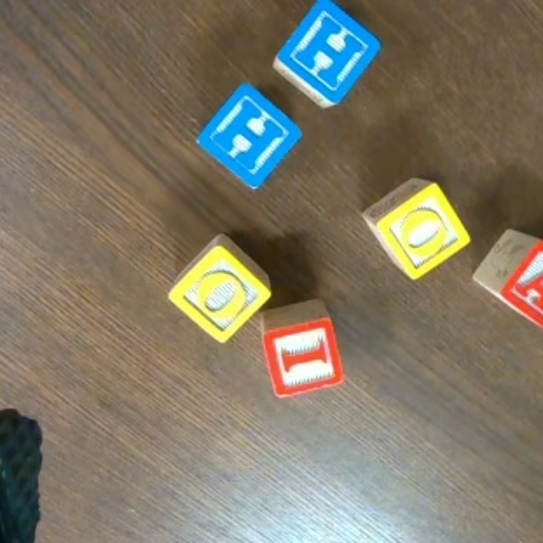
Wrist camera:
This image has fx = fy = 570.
The vector from the red-lettered cube at pixel 301,339 to the block at pixel 222,288 has a length of 3.9 cm.
The estimated width of the red-lettered cube at pixel 301,339 is 3.0 cm.
The distance between the lens and the block at pixel 222,288 is 22.9 cm.
